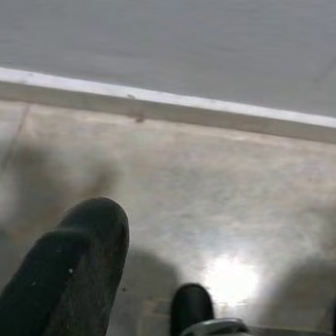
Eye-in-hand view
Operator: Give the depth of point [146, 309] relative to the camera.
[A] 5.047m [B] 0.629m [C] 1.260m [D] 2.522m
Robot: B
Operator: What depth does the camera see point [162, 187] at?
[A] 0.216m [B] 0.659m [C] 0.377m
Robot: B
Operator: Distance of the floor near [227, 193] from the lens?
[A] 0.662m [B] 0.462m
Robot: A
Operator: If I'm looking through this camera, how far away is point [10, 116]?
[A] 0.422m [B] 1.063m [C] 0.670m [D] 1.689m
Robot: C
Operator: So how far away from us is point [260, 42] in this picture?
[A] 0.731m [B] 0.408m
Robot: B
Operator: Estimate the camera's range to point [128, 165].
[A] 0.663m [B] 0.440m
Robot: A
